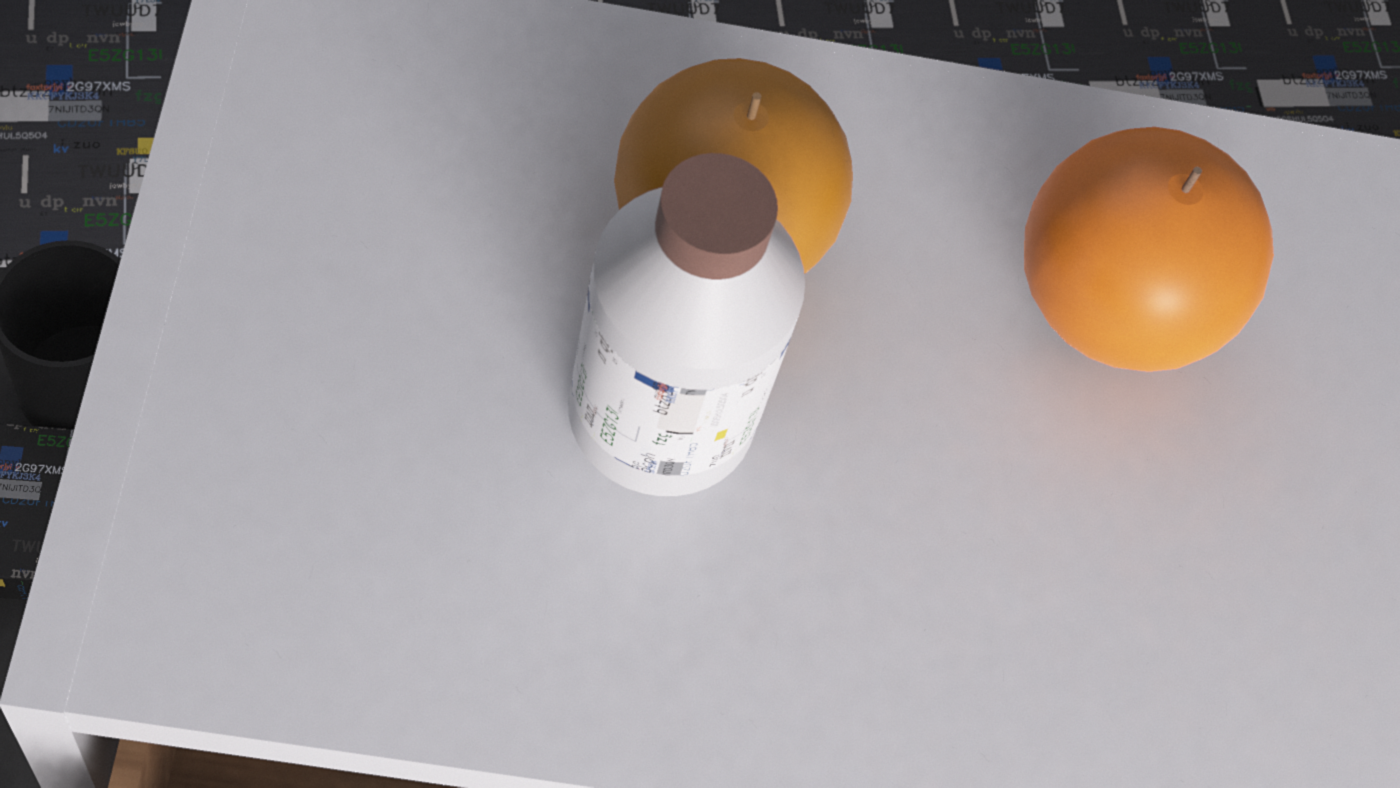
Is the bottle @ [684, 328] less than 50 inches from the camera? (yes/no)
Answer:
yes
Is the spot at pixel [502, 33] less than 61 inches from the camera? (yes/no)
Answer:
yes
Is the spot at pixel [519, 346] less than 30 inches from the camera? (yes/no)
Answer:
yes
Is the spot at pixel [280, 19] less than 12 inches from the camera? (yes/no)
Answer:
no
